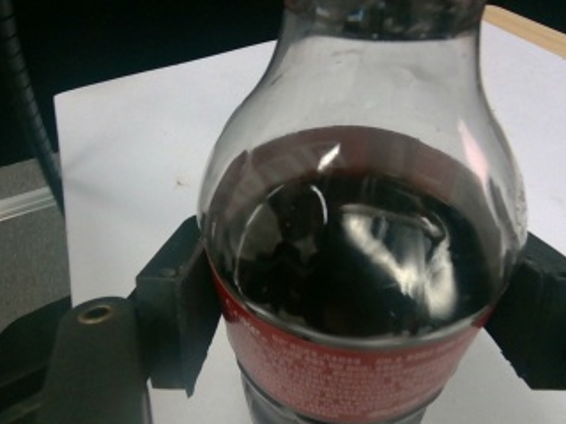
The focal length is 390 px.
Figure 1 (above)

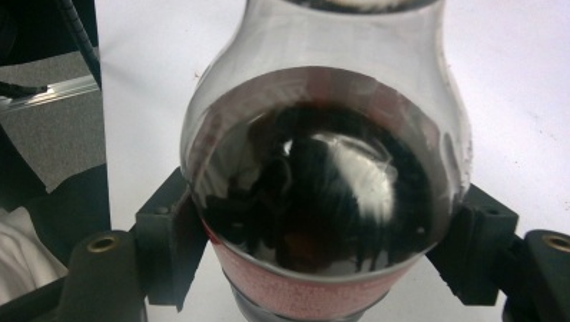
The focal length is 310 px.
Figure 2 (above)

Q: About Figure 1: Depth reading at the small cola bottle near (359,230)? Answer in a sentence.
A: The small cola bottle near (359,230) appears at a camera distance of 6.6 centimeters.
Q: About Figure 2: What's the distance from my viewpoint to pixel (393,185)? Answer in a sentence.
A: Seen from the camera, pixel (393,185) lies at a depth of 6.6 centimeters.
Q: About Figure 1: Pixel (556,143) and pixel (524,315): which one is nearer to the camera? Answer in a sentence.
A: When pixel (556,143) and pixel (524,315) are compared by distance to the camera, the closer is pixel (524,315).
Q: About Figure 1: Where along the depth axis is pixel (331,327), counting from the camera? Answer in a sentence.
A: Pixel (331,327) is at a depth of 6.8 centimeters.
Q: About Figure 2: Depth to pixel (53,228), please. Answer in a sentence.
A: Pixel (53,228) has a depth from the camera of 25.4 centimeters.
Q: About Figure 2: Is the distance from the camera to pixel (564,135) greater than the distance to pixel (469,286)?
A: yes
